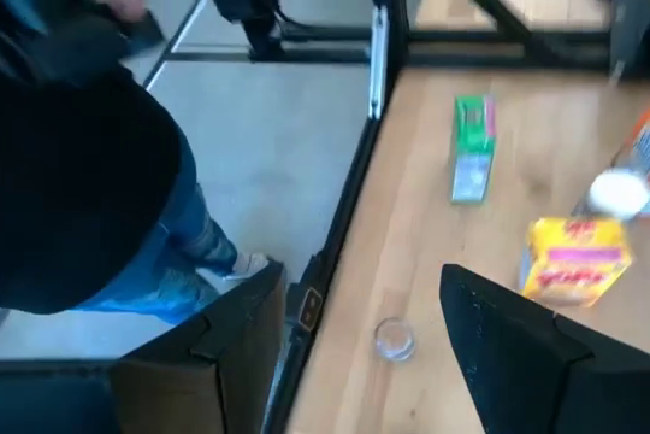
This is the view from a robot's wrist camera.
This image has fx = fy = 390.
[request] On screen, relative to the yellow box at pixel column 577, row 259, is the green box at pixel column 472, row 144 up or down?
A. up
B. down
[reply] A.
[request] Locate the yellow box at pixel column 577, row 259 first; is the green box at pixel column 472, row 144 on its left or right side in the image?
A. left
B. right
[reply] A.
